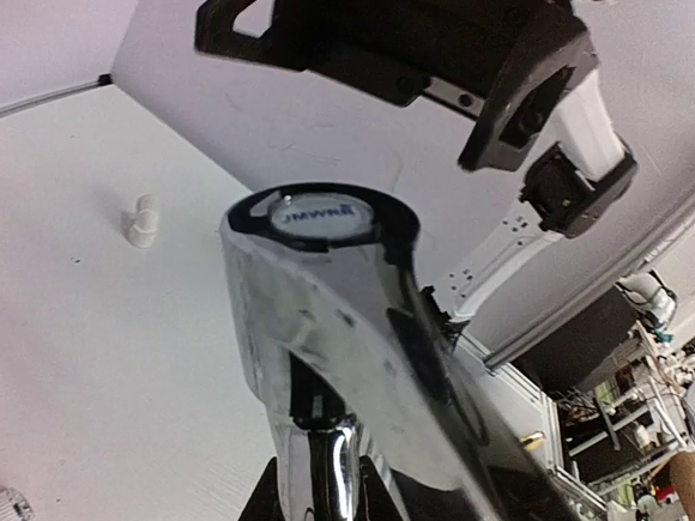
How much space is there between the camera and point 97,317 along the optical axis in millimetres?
402

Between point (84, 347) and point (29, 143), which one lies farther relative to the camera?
point (29, 143)

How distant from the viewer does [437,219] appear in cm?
73.8

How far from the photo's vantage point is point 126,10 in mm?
625

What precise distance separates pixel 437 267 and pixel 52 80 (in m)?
0.84

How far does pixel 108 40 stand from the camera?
0.65 m

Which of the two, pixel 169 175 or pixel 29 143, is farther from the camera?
pixel 169 175

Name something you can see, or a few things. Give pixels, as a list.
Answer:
- faucet [334,329]

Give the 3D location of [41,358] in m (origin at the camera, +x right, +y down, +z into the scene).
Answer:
(-0.311, 0.101, 0.327)

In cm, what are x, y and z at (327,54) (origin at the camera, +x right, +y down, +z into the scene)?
(-0.8, -9.1, 16.5)

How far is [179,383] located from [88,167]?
369 mm

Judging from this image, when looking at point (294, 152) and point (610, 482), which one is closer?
point (294, 152)

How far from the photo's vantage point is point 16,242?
37.8cm

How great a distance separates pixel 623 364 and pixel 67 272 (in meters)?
3.06

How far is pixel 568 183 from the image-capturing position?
0.42 meters

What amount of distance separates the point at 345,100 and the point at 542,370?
1316 millimetres

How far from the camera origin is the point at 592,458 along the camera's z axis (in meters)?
1.97

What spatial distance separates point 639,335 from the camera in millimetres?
2306
